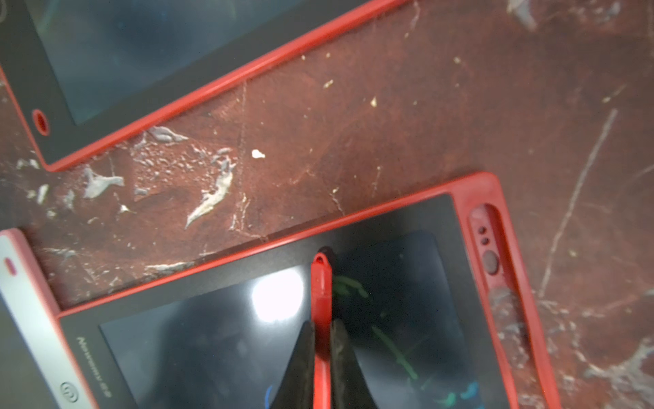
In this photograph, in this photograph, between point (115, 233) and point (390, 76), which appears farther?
point (115, 233)

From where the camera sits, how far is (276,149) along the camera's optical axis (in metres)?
0.09

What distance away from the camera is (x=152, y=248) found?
11.3 cm

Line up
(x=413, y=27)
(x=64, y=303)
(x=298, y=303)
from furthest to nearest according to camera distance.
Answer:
(x=64, y=303) > (x=298, y=303) > (x=413, y=27)

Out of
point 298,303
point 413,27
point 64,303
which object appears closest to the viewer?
point 413,27

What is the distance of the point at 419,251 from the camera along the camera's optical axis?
0.281 ft

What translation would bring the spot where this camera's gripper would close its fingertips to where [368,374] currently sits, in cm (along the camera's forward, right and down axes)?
(0.3, 1.9, 1.8)

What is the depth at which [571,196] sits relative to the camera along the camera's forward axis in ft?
0.25

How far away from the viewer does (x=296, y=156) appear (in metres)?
0.09

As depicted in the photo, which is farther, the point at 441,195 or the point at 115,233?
the point at 115,233

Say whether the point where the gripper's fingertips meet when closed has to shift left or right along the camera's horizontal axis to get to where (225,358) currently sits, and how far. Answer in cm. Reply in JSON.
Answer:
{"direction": "left", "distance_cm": 4.7}

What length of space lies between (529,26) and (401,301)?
95mm

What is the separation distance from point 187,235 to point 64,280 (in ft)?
0.28

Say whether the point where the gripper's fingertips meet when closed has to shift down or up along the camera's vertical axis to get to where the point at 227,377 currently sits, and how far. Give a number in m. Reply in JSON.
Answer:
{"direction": "down", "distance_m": 0.030}

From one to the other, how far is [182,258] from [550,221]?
0.15 metres

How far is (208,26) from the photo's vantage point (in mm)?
86

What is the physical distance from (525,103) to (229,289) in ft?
0.43

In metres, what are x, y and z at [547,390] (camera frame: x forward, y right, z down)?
(0.085, 0.083, 0.065)

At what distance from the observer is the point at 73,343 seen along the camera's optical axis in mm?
128

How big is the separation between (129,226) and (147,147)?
0.126 feet

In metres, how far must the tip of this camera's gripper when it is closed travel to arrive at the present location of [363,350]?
0.02

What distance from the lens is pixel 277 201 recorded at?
96 mm

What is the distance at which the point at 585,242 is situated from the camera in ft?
0.26

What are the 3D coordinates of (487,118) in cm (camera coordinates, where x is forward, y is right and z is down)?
(7.7, 5.6, -2.6)

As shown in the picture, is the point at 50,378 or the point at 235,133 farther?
the point at 50,378

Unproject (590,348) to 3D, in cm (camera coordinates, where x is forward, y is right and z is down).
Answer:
(8.3, 9.7, 5.0)

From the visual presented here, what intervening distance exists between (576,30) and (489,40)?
0.02 meters
